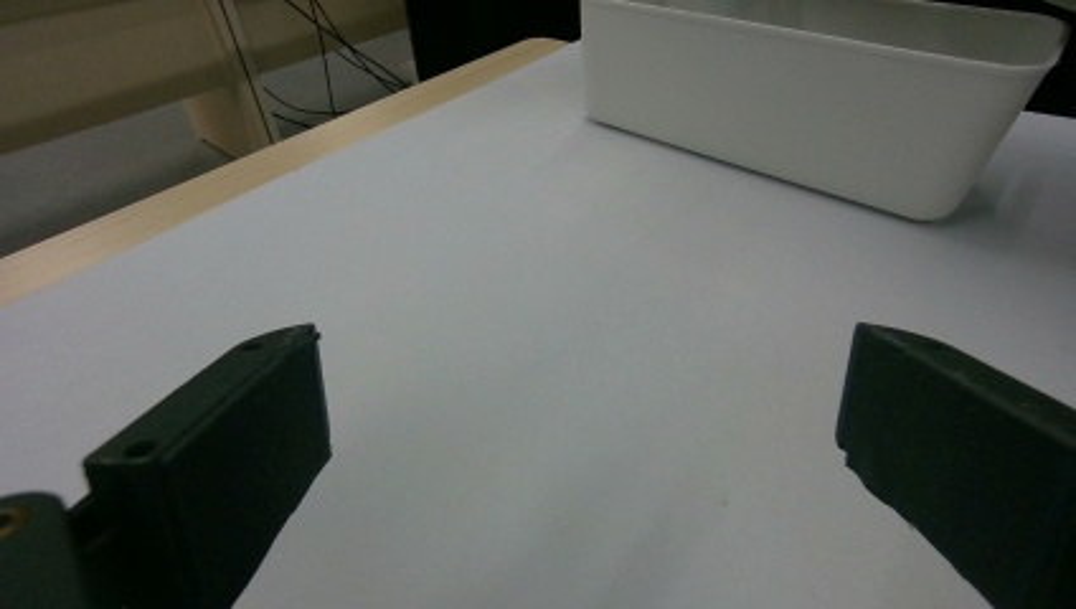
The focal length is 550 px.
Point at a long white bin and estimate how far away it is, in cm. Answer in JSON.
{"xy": [856, 95], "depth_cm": 30.3}
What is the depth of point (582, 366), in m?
0.255
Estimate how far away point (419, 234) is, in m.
0.337
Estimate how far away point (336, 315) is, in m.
0.282
